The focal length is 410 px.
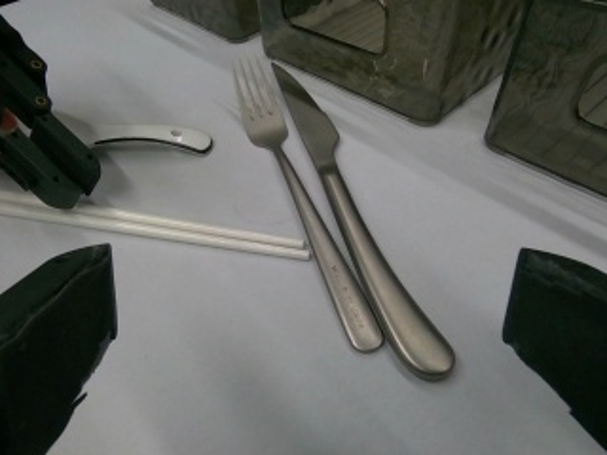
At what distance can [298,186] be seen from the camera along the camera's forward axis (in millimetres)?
210

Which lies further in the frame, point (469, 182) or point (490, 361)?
point (469, 182)

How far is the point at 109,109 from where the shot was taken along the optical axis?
0.28 m

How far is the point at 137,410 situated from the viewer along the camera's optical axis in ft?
0.47

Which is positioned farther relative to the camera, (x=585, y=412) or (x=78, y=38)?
(x=78, y=38)

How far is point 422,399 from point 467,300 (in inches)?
1.75

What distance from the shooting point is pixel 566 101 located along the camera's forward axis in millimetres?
182

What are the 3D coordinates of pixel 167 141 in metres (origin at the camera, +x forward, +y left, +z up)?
(0.232, 0.078, 0.050)

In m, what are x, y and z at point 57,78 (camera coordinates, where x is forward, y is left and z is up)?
(0.317, 0.200, 0.121)

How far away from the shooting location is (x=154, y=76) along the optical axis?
11.95 inches

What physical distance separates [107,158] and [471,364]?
0.722 ft

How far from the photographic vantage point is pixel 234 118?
0.26m

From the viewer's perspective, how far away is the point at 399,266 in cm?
17.7

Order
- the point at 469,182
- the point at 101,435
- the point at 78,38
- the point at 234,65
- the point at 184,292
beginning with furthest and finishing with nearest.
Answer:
1. the point at 78,38
2. the point at 234,65
3. the point at 469,182
4. the point at 184,292
5. the point at 101,435

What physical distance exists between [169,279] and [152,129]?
0.336 ft

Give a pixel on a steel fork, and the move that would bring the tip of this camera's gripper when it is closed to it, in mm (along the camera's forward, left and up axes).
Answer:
[293,179], offset (101, 4, 32)

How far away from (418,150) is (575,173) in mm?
70

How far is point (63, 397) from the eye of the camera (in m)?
0.06
